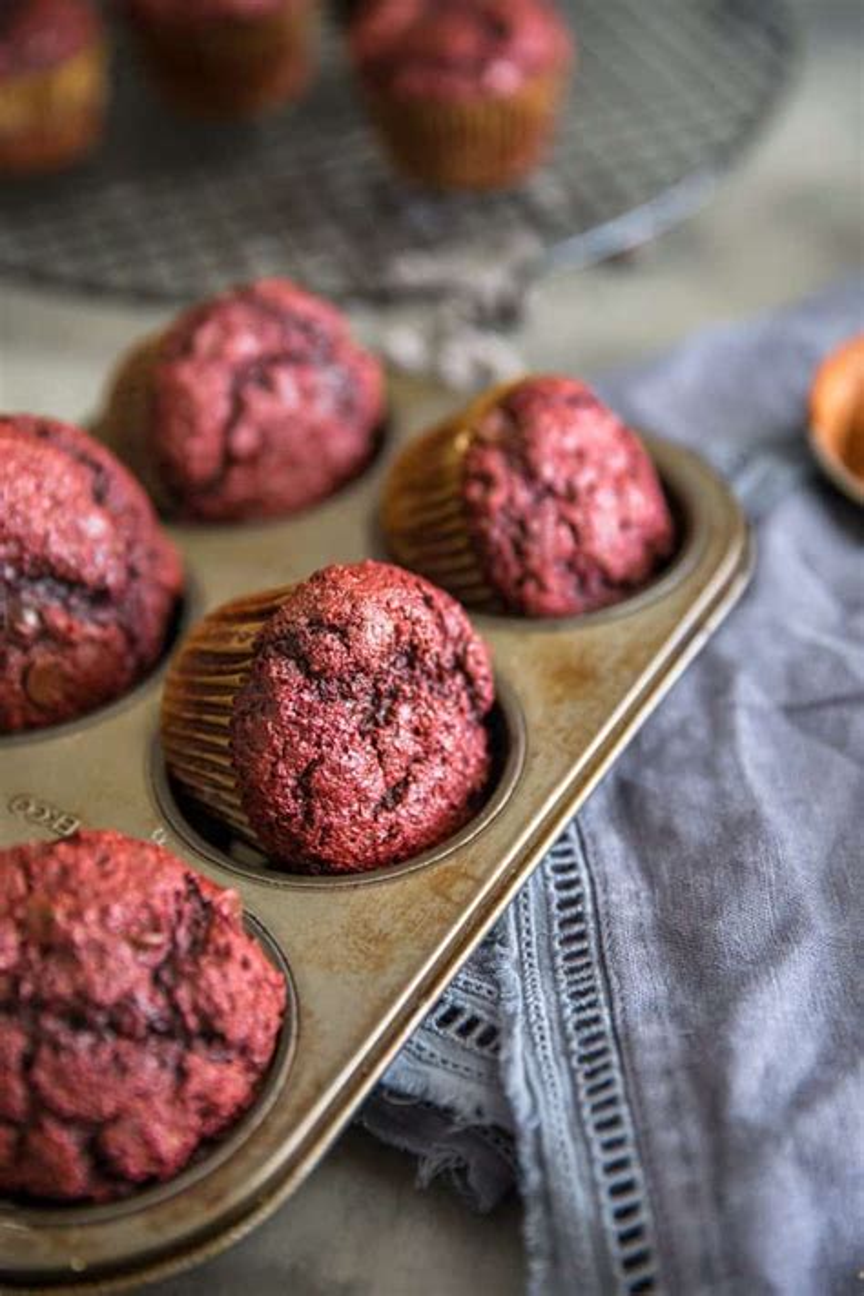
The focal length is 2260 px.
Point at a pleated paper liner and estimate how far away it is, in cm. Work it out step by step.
Pixel: (214, 704)
Edges: (197, 802), (230, 602)
Apparent size = √((230 − 197)² + (802 − 602)²) = 203 px
Actual size ≈ 4.5 cm
Distance = focal length × actual size / apparent size = 2260 × 4.5 / 203 = 50.1 cm
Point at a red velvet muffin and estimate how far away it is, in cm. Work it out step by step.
Pixel: (334, 719)
Edges: (163, 726), (487, 711)
Apparent size = √((487 − 163)² + (726 − 711)²) = 324 px
Actual size ≈ 6.9 cm
Distance = focal length × actual size / apparent size = 2260 × 6.9 / 324 = 48.1 cm
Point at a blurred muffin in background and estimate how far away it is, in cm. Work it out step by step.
Pixel: (248, 407)
Edges: (110, 443), (380, 367)
Apparent size = √((380 − 110)² + (443 − 367)²) = 280 px
Actual size ≈ 7.2 cm
Distance = focal length × actual size / apparent size = 2260 × 7.2 / 280 = 58.1 cm
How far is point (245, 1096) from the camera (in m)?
0.436
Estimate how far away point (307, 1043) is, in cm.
44.4
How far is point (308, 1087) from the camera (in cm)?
43.6
